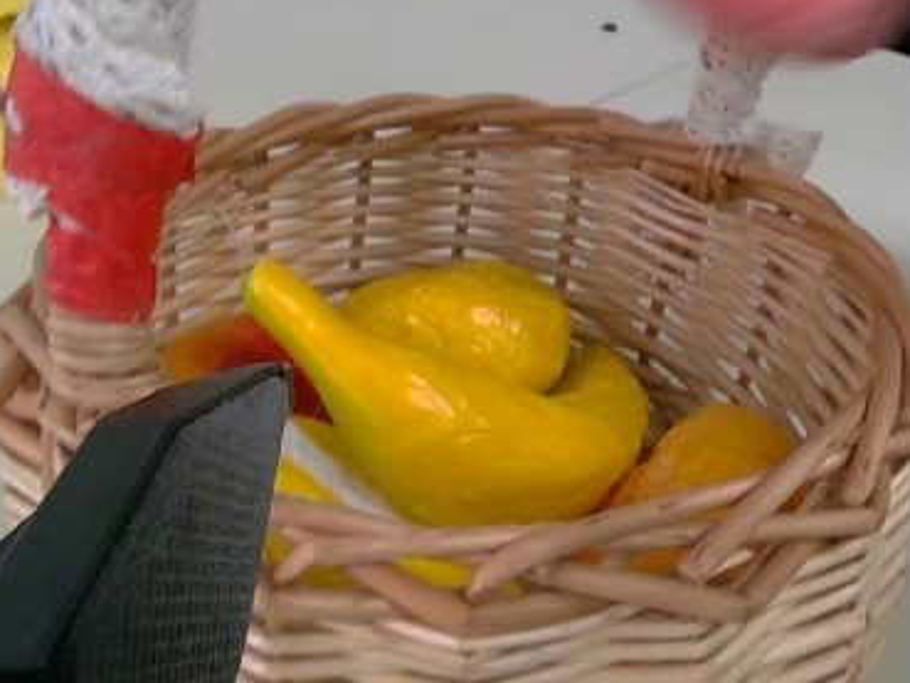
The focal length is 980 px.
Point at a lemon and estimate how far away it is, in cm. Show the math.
Location: (462, 319)
Edges: (382, 279), (570, 346)
Size in pixels = sqrt((570 - 382)**2 + (346 - 279)**2) = 200 px
Physical size ~ 5.5 cm
Depth = focal length * physical size / size in pixels = 980 * 5.5 / 200 = 26.9 cm
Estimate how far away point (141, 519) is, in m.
0.068
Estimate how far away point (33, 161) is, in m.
0.137
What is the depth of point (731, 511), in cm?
14.7
